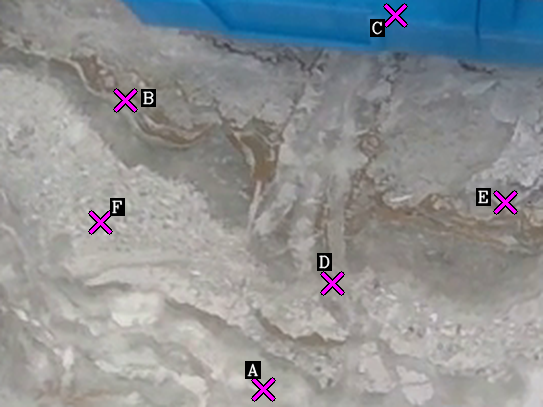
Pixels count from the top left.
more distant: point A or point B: Point B
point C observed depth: 29 centimeters
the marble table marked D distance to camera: 33 centimeters
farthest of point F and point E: Point F
